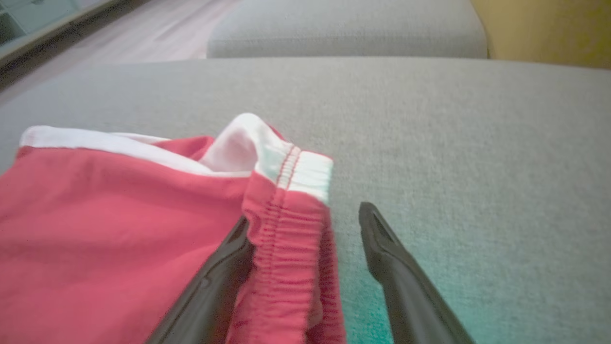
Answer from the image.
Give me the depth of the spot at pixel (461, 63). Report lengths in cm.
It's about 25.4 centimeters away.
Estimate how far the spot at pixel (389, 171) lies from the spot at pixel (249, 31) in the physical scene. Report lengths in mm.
Approximately 459 millimeters.
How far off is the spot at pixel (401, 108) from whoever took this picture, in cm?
Looks like 20.0 centimeters.
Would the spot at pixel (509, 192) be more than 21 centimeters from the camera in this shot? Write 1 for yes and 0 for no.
0
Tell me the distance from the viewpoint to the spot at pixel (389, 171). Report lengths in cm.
About 15.4 centimeters from the camera.
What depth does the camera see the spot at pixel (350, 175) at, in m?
Around 0.155 meters.
